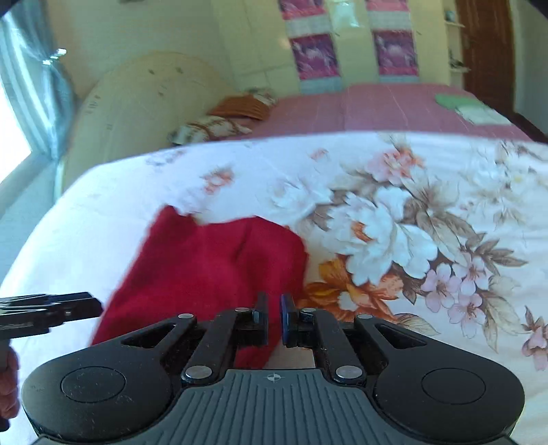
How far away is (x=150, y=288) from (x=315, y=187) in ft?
0.792

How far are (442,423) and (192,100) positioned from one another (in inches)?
71.83

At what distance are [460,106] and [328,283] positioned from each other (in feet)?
4.741

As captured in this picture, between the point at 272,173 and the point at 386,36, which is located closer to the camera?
the point at 272,173

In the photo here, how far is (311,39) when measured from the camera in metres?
1.748

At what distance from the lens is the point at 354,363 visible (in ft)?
0.196

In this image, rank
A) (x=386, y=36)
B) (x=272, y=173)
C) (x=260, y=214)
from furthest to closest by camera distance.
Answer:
(x=386, y=36) > (x=272, y=173) > (x=260, y=214)

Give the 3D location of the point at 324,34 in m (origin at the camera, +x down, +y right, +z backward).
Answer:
(-1.786, 0.443, -1.685)

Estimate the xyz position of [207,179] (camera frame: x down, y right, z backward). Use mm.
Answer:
(-99, -116, -425)

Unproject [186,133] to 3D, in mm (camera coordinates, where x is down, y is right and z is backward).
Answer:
(-563, -474, -1251)

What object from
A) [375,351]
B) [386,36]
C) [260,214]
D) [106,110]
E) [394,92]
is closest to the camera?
[375,351]

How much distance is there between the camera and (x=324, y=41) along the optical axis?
5.706ft

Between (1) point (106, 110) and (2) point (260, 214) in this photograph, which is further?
(1) point (106, 110)

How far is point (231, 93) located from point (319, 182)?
2045 mm

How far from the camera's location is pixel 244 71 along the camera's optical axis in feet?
6.805

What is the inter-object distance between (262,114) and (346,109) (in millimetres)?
565

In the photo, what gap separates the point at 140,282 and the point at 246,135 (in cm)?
127.4

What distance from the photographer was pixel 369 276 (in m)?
0.223

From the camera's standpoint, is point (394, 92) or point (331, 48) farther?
point (331, 48)

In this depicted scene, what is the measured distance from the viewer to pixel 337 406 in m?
0.045

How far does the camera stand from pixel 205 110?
5.335ft

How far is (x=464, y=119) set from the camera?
0.890 m

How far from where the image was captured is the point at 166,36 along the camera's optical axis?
3.951ft
